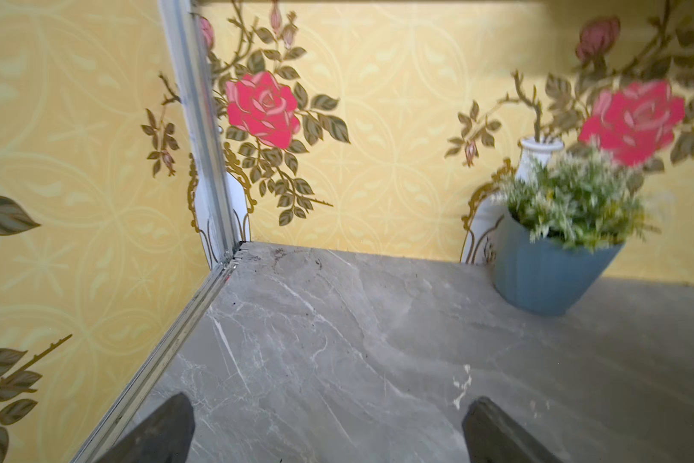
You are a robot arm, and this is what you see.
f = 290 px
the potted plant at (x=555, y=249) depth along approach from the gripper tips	25.5cm
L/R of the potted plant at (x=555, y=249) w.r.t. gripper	right
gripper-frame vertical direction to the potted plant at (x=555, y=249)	down
